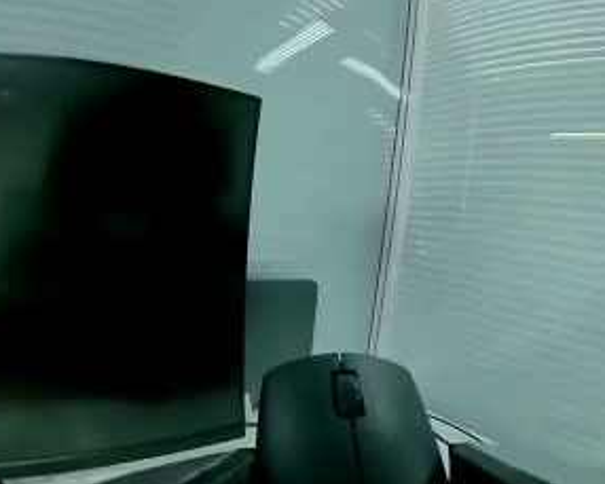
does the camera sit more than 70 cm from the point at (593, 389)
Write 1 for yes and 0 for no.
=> 0
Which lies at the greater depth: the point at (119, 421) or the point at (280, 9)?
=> The point at (280, 9).
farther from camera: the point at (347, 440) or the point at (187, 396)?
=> The point at (187, 396).
